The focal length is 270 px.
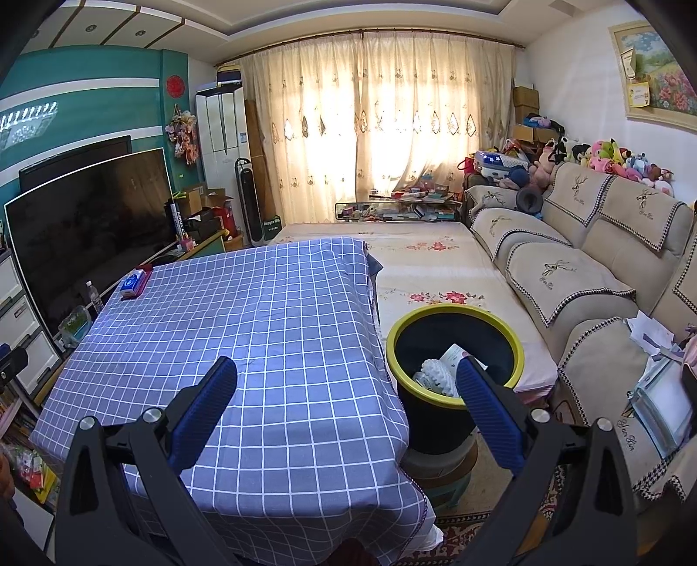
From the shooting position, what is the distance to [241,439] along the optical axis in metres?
0.237

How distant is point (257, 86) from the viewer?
2.322 metres

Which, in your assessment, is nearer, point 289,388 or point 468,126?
point 289,388

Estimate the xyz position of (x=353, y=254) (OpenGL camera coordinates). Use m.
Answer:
(0.017, 0.071, -0.613)

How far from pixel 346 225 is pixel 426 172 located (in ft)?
3.530

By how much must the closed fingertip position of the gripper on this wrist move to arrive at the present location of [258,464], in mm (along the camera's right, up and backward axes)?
(-88, -141, -83)

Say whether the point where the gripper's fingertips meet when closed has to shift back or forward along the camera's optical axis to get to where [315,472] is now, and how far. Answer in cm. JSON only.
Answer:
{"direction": "forward", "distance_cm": 7.8}

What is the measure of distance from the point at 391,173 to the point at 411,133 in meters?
0.504

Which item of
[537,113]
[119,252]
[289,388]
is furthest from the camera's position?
[537,113]

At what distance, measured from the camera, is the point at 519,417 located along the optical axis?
0.064 metres

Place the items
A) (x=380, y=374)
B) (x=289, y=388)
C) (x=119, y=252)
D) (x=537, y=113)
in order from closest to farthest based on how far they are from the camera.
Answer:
(x=289, y=388) < (x=380, y=374) < (x=119, y=252) < (x=537, y=113)

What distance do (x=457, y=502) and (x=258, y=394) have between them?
32.47 inches

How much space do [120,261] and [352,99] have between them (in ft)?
8.650

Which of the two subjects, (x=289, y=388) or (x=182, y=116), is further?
(x=182, y=116)

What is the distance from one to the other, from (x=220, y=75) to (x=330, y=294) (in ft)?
9.364

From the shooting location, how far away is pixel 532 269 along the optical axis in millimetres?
1078

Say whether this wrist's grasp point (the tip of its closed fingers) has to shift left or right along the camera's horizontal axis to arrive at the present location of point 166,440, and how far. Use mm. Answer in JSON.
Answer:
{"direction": "left", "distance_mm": 55}

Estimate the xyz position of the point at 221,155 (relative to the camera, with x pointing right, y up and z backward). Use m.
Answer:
(-1.272, 1.328, -2.294)

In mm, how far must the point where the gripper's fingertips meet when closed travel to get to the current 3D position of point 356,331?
261

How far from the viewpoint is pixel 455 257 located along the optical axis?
5.771 feet

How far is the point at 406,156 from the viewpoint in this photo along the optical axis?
102.04 inches

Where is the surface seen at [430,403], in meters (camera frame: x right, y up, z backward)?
(0.114, -0.159, -0.323)

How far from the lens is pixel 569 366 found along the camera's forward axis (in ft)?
2.196

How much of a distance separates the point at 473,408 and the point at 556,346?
111.2 centimetres

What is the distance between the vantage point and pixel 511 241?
4.495 feet

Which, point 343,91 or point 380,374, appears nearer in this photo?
point 380,374

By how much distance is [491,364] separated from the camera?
0.440m
